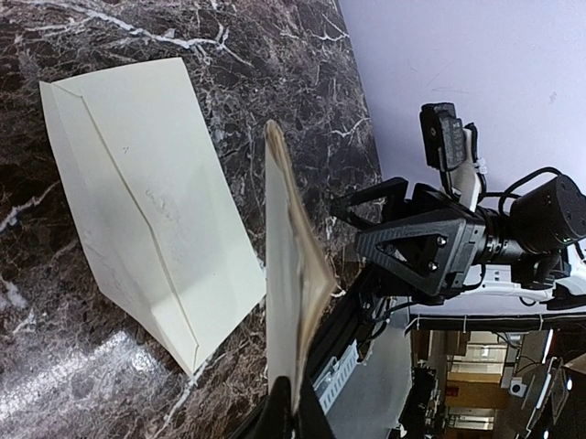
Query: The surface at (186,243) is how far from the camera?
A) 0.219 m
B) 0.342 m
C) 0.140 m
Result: A) 0.219 m
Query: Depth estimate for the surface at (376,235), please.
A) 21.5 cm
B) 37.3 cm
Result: A) 21.5 cm
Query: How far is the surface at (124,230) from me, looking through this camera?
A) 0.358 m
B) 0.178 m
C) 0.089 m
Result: B) 0.178 m
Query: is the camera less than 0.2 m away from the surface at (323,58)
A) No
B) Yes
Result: A) No
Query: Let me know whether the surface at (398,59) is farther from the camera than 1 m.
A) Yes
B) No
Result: B) No
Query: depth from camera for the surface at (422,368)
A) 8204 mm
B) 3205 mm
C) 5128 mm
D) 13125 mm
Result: B) 3205 mm
